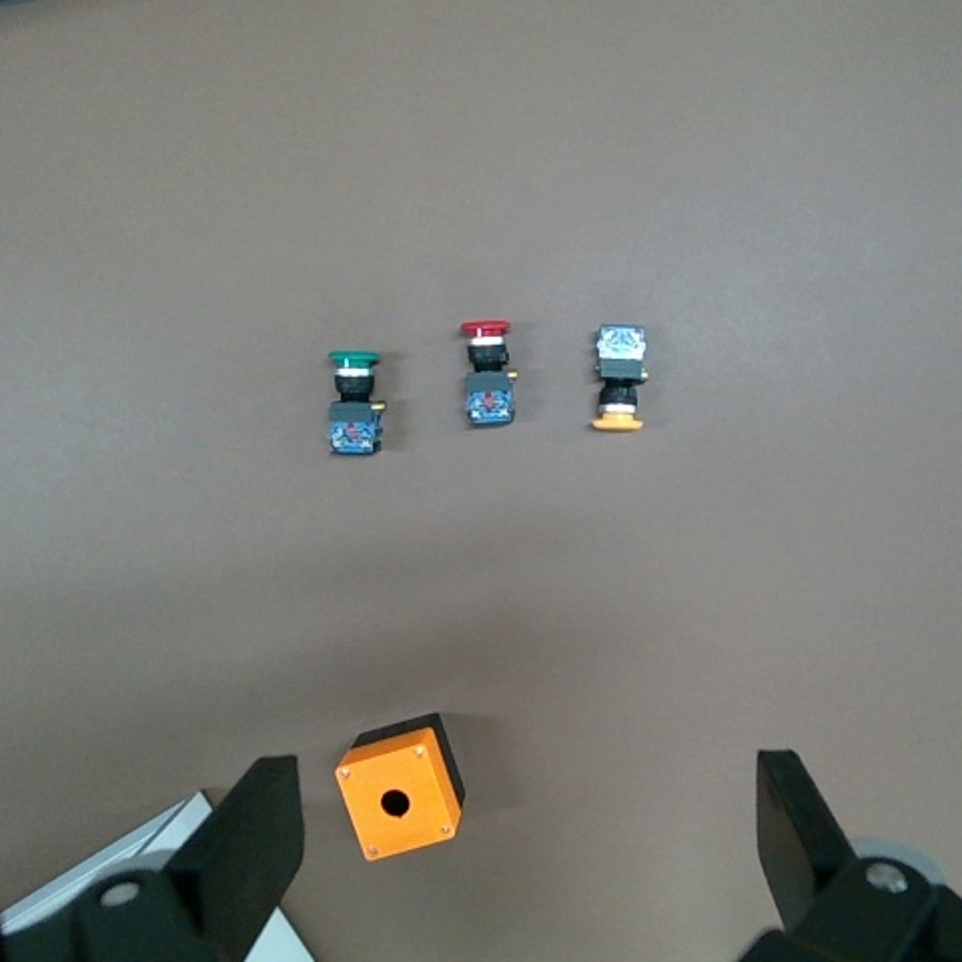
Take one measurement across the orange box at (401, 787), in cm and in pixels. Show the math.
Physical size ≈ 9.6 cm
Edge pixels: (382, 727), (420, 846)
Apparent size = √((420 - 382)² + (846 - 727)²) = 125 px
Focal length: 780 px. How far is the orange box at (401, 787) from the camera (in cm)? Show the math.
Distance from the camera = focal length · physical size / apparent size = 780 · 9.6 / 125 = 59.9 cm
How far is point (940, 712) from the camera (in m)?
0.639
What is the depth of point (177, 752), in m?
0.641
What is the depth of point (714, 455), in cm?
61.6
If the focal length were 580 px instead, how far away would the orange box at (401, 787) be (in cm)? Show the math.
Distance from the camera = focal length · physical size / apparent size = 580 · 9.6 / 125 = 44.5 cm
